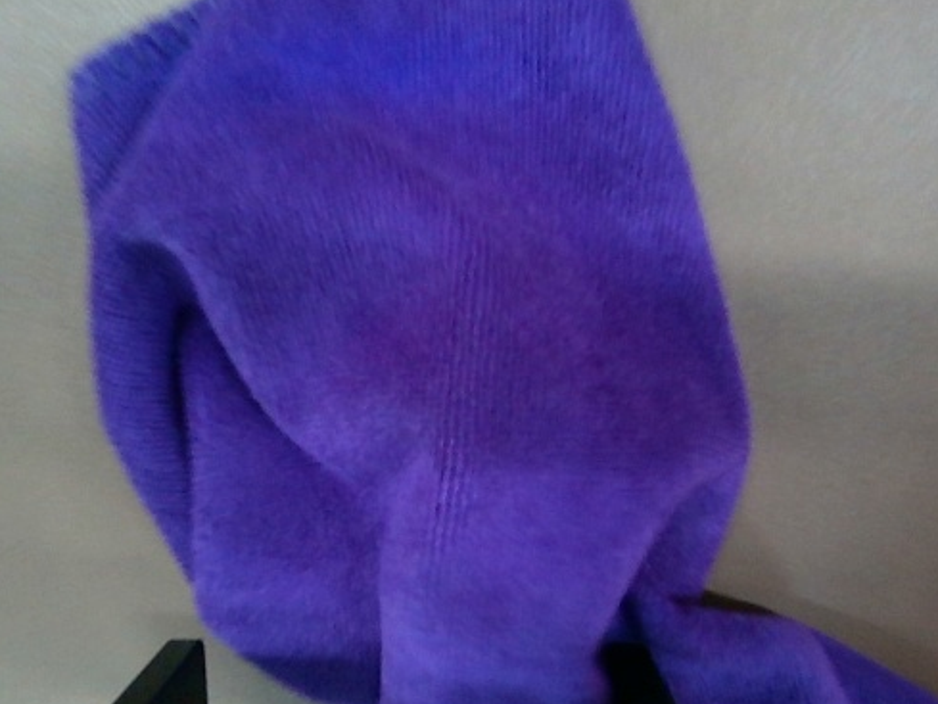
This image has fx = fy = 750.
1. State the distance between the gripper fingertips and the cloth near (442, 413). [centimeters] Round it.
8
